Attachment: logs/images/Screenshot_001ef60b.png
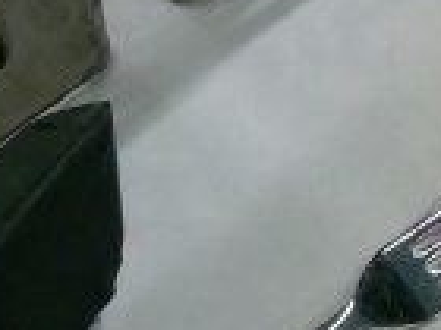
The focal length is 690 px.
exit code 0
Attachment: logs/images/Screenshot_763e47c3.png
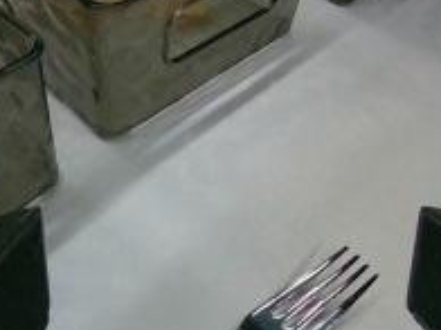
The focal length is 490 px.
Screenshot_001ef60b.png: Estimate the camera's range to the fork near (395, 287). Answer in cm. 19.0 centimetres
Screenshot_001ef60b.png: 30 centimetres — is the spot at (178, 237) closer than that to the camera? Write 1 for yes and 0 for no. 1
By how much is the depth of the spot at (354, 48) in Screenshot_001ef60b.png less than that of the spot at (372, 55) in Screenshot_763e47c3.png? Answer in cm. 8.4 centimetres
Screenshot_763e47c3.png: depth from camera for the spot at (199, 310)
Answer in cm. 19.4 centimetres
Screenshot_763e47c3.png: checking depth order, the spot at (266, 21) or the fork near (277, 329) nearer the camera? The fork near (277, 329)
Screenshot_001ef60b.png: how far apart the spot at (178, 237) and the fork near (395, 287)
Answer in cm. 6.3 centimetres
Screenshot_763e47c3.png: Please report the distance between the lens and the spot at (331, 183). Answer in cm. 24.6 centimetres
